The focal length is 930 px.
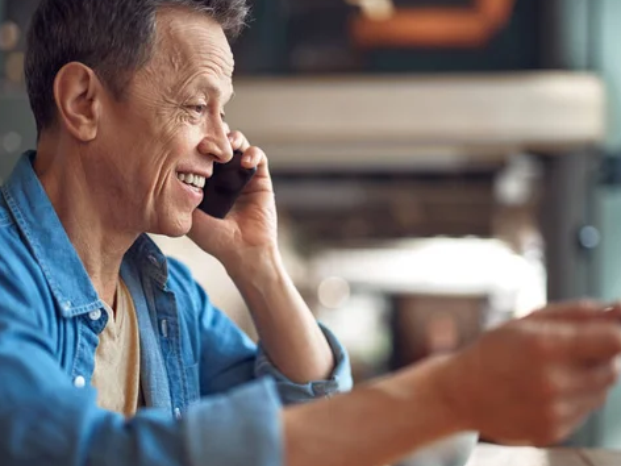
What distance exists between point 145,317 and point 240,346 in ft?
0.69

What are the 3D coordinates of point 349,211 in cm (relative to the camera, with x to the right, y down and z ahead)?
(43, -24, 1032)

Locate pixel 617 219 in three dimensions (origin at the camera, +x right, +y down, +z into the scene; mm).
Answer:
(1778, -80, 5434)

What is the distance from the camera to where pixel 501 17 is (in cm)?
626

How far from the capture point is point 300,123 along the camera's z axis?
547 centimetres

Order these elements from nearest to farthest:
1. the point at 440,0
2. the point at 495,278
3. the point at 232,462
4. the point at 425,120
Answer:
the point at 232,462, the point at 425,120, the point at 440,0, the point at 495,278

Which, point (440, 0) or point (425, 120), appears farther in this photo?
point (440, 0)

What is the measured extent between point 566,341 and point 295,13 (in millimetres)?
5927

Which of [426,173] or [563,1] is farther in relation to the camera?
[426,173]

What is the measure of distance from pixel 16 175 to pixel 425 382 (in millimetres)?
604

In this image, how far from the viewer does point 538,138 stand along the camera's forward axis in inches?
210

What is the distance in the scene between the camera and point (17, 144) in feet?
16.3

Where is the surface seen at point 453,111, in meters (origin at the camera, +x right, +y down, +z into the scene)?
(0.81, -0.69, 5.31)

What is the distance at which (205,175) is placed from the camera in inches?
50.6

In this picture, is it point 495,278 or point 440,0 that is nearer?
point 440,0

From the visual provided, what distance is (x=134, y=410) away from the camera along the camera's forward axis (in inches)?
47.1

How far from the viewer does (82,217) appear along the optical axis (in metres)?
1.17

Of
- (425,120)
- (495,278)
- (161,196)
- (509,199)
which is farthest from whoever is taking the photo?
(495,278)

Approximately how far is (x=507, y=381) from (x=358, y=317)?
54.0ft

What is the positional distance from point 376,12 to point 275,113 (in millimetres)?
1479

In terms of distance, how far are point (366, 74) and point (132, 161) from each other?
15.4ft

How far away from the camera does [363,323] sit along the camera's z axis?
1695 cm

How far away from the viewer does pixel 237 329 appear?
1.46 meters
